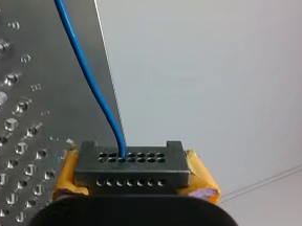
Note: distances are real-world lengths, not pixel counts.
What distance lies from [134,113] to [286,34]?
1.899 feet

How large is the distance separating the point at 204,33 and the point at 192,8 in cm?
8.9

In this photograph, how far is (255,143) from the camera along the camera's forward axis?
1.296m

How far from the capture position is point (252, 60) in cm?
109.5

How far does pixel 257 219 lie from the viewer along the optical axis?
1242mm

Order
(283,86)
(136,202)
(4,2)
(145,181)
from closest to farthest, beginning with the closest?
(136,202) → (145,181) → (4,2) → (283,86)

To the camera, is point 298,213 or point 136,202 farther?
point 298,213

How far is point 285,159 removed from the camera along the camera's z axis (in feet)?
4.609

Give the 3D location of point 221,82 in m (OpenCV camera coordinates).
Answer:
(0.237, -0.104, 1.087)

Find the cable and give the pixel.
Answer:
(81, 62)

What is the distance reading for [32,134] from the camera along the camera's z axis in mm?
212

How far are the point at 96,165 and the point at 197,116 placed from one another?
3.348ft

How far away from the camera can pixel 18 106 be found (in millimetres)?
199

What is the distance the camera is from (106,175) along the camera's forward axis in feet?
0.359

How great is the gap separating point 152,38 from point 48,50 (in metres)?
0.748

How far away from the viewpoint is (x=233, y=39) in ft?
3.370

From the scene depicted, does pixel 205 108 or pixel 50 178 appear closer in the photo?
pixel 50 178

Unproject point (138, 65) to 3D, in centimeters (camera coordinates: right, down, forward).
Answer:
(-3.6, -14.2, 93.8)
